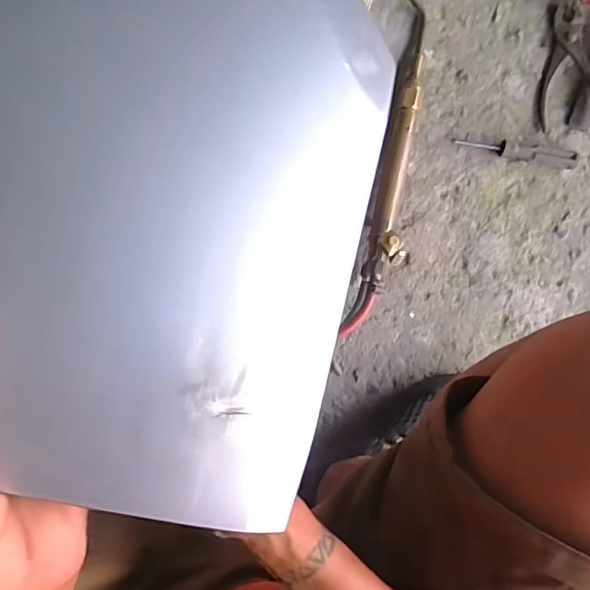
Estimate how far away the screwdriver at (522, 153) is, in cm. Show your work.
Edges: (451, 139), (578, 160)
Physical size across the view ≈ 15.3 cm
Apparent size = sqrt((578 - 451)^2 + (160 - 139)^2) = 129 px
Focal length ≈ 510 px
Depth = focal length * physical size / apparent size = 510 * 15.3 / 129 = 60.5 cm
